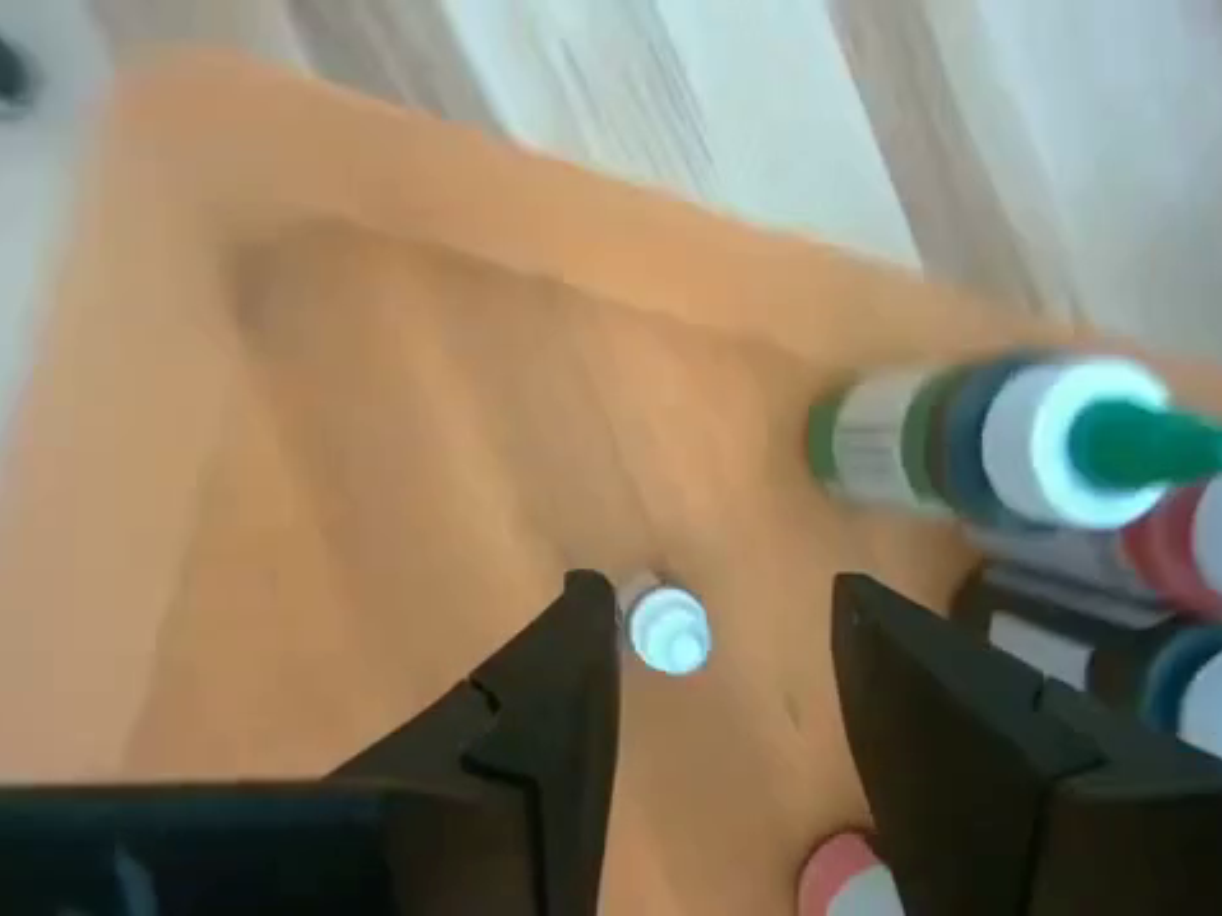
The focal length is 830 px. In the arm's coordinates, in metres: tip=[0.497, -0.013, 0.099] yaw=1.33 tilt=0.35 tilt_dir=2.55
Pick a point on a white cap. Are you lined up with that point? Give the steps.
White cap: at (667, 631)
Spot straight below the gripper: (635, 520)
Error right in the image ~ 0.003 m
Error up in the image ~ -0.021 m
Image right, in the arm's axes = (cos(yaw), sin(yaw)) = (cos(1.33), sin(1.33)) = (0.238, 0.971)
Image up, in the arm's axes = (-sin(yaw), cos(yaw)) = (-0.971, 0.238)
Move = error right * image right + error up * image up = 0.003 * (0.238, 0.971) + (-0.021) * (-0.971, 0.238) = (0.021, -0.002) m
Goal = tip + move = (0.497, -0.013) + (0.021, -0.002) = (0.518, -0.015) m
Length of the move = sqrt(0.021**2 + (-0.002)**2) = 0.021 m
Lined up (within 0.02 m)? 0.021 >= 0.02, so no
